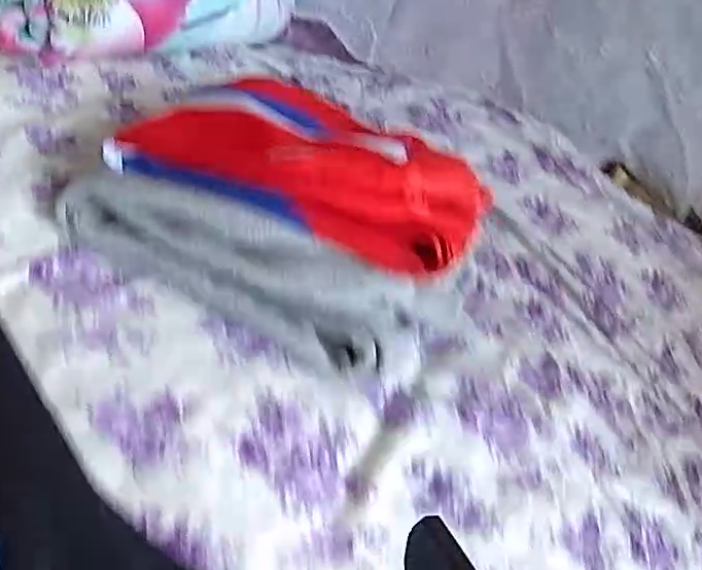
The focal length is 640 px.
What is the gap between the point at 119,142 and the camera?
0.381 metres

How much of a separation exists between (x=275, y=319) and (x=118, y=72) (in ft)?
1.264

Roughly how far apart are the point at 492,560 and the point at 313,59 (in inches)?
27.79

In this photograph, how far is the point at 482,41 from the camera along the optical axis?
0.771 m

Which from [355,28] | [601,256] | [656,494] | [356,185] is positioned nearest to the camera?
[356,185]

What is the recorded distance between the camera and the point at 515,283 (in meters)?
0.606

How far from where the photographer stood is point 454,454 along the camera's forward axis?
383 mm

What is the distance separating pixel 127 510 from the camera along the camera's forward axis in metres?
0.243

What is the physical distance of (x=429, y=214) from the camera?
37.8cm

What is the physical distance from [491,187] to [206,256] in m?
0.415

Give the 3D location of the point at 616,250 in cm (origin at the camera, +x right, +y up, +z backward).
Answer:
(30.5, 4.5, -68.0)

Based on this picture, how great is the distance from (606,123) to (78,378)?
67.4 cm

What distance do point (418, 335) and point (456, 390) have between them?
5.6cm

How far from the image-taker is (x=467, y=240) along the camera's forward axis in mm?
385

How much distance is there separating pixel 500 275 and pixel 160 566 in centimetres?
48.5

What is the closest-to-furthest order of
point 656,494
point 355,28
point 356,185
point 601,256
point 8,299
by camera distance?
1. point 8,299
2. point 356,185
3. point 656,494
4. point 601,256
5. point 355,28

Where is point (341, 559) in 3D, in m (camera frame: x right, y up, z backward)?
(-0.001, -0.129, -0.282)

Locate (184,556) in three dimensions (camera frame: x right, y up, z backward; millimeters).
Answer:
(-67, -113, -241)

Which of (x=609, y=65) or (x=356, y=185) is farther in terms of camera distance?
(x=609, y=65)

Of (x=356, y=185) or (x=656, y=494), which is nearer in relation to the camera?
(x=356, y=185)

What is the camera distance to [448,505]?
0.346 metres

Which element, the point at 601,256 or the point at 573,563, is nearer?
the point at 573,563

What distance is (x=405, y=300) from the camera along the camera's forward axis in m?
0.383
